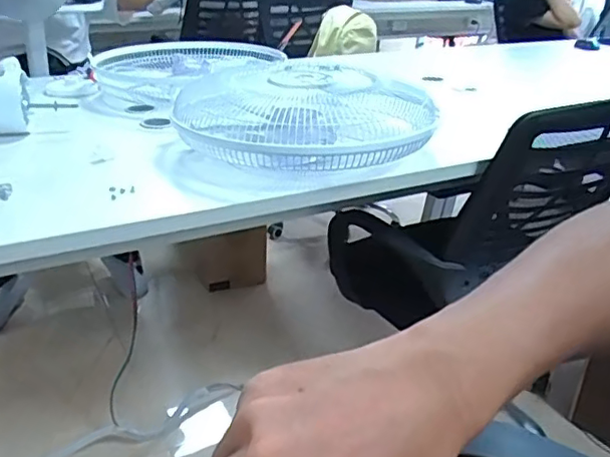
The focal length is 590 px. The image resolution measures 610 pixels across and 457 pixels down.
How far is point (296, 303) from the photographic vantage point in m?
2.208

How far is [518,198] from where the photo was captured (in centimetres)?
110.9

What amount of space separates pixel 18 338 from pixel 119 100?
38.99 inches

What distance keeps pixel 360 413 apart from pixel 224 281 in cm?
199.4

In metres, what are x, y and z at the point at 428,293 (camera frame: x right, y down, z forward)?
(0.251, 0.131, 1.214)

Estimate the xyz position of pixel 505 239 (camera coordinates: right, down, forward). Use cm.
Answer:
(39.3, 2.1, 118.5)

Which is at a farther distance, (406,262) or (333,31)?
(333,31)

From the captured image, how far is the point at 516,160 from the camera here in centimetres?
103.3

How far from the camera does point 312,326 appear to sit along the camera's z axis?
2.150 metres

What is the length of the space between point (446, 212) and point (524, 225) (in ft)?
1.873

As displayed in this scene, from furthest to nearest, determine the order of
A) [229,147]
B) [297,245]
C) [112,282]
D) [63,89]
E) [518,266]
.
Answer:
[297,245]
[112,282]
[63,89]
[229,147]
[518,266]

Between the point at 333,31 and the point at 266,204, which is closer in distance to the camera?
the point at 266,204

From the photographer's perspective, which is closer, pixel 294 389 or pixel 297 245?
pixel 294 389

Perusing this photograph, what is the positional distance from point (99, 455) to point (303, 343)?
89.2 cm

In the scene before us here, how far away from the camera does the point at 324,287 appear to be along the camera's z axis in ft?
7.222

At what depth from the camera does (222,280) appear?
218.7 cm

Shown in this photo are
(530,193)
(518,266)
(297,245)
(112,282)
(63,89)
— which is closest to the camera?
(518,266)

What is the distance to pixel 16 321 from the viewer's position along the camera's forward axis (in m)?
1.949

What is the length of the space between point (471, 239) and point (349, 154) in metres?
0.453

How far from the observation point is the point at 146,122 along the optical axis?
3.939 ft

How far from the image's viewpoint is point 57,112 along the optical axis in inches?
44.46

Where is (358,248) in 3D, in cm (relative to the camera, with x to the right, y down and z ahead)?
(11.5, 4.2, 128.4)

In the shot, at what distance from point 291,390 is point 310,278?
2028mm
